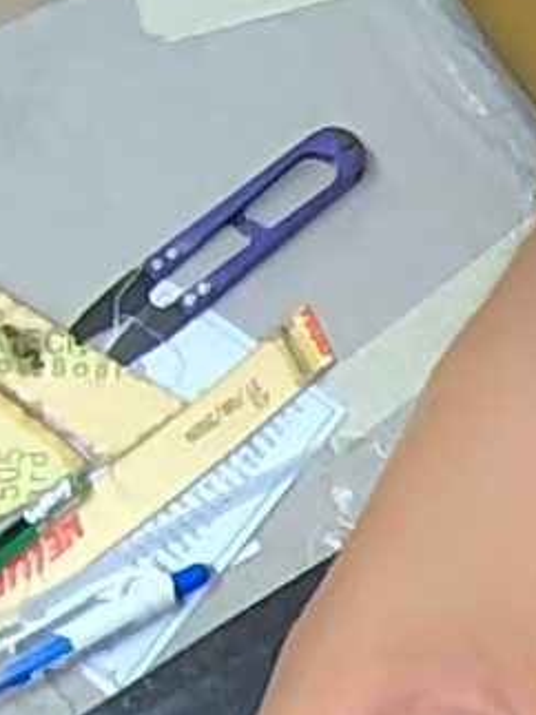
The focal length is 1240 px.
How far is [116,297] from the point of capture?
348 mm

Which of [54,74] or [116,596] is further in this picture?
[54,74]

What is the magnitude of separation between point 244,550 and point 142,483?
1.27 inches

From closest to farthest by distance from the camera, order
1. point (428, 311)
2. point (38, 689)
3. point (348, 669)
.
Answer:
point (348, 669) < point (38, 689) < point (428, 311)

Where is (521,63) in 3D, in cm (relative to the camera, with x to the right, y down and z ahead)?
(25.5, -29.6, 123.2)

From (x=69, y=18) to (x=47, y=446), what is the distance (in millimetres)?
136

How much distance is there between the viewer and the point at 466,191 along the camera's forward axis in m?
0.36

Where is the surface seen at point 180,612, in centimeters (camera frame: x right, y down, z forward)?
(-2.2, 6.4, 31.7)

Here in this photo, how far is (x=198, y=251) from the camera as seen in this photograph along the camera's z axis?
13.83 inches

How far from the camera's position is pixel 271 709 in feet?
0.69

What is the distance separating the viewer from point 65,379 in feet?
1.11

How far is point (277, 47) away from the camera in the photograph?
37.6 cm

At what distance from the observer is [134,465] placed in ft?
1.09

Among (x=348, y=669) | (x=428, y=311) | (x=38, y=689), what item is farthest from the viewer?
(x=428, y=311)

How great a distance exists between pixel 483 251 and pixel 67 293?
0.12 metres

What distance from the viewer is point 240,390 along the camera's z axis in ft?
1.11

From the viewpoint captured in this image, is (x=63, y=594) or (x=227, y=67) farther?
(x=227, y=67)

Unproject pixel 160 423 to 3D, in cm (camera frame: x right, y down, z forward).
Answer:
(-2.9, 1.8, 33.5)

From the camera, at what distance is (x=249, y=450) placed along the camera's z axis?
0.33 metres

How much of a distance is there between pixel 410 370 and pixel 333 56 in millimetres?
102

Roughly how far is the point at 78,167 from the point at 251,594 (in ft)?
0.44

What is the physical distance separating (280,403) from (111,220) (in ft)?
0.24
